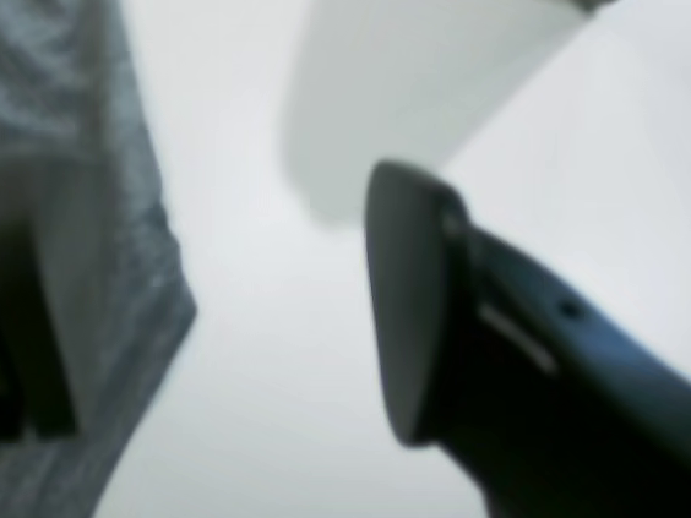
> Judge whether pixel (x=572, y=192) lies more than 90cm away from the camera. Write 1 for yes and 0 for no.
0
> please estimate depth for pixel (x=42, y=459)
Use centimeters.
19.3cm
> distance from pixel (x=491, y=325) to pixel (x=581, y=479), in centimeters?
1.9cm
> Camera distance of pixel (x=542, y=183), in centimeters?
36.5cm
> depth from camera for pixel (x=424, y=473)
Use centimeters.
27.1cm
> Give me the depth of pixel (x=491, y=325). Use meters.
0.084m
